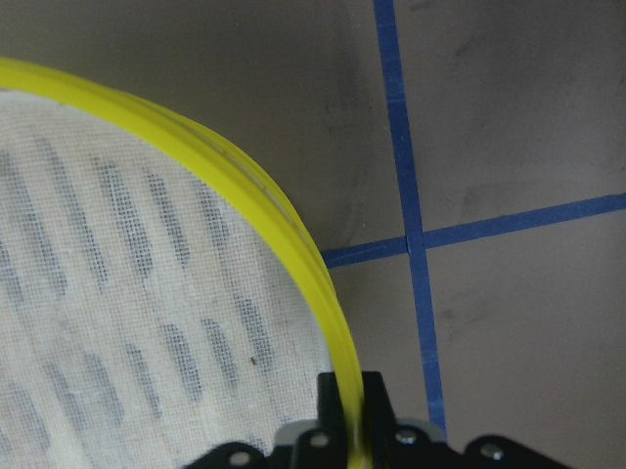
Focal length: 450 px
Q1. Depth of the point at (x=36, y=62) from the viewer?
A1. Roughly 21.2 centimetres

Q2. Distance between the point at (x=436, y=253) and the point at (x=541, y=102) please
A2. Roughly 9.8 centimetres

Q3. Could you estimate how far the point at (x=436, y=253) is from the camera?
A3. Roughly 25.4 centimetres

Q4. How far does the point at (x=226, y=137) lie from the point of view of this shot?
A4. Roughly 22.9 centimetres

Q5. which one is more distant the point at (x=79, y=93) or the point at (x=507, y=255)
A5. The point at (x=507, y=255)

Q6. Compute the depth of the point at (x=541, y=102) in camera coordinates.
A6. Roughly 24.2 centimetres

